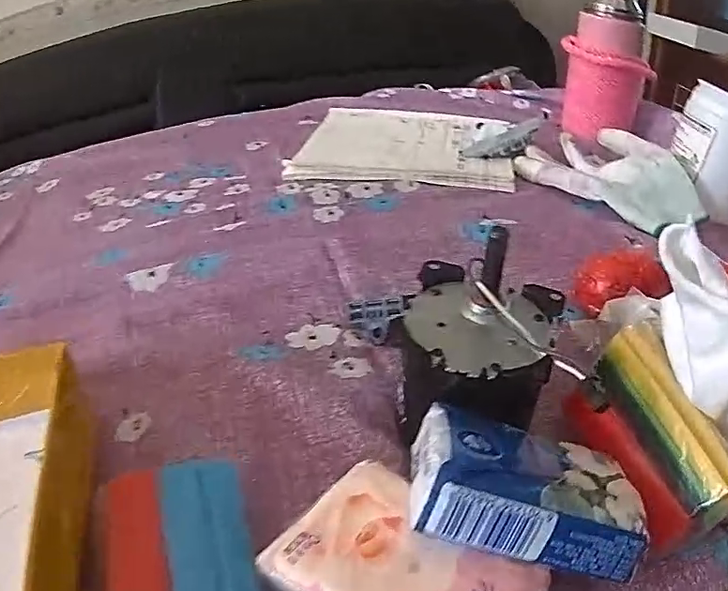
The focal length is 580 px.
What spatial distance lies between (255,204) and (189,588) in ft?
1.04

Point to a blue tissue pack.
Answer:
(525, 504)

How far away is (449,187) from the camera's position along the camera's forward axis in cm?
45.4

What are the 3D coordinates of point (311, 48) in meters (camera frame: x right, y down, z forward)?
(-0.136, -0.650, 1.402)

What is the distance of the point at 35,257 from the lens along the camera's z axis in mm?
399

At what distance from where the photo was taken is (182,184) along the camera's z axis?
489mm

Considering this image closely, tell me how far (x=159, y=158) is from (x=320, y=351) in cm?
37.6

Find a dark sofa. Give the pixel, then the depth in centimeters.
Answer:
(206, 72), 134.5 centimeters

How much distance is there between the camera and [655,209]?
0.39 m

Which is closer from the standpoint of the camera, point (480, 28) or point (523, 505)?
point (523, 505)

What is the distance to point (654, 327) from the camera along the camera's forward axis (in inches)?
8.19

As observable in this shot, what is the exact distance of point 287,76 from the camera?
1403 millimetres

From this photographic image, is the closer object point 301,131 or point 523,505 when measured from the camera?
point 523,505

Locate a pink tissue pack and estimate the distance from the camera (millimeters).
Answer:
(403, 588), 149 millimeters

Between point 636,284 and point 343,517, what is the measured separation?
0.21 m

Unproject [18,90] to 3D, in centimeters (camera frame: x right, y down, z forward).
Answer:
(-88.2, -59.1, 125.3)

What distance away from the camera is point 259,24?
1.38 meters

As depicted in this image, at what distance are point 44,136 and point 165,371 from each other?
1.33 m

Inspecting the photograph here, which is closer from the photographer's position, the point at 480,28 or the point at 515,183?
the point at 515,183

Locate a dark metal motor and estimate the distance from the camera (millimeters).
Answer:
[478, 344], 203 millimeters

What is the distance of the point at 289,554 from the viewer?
161 mm
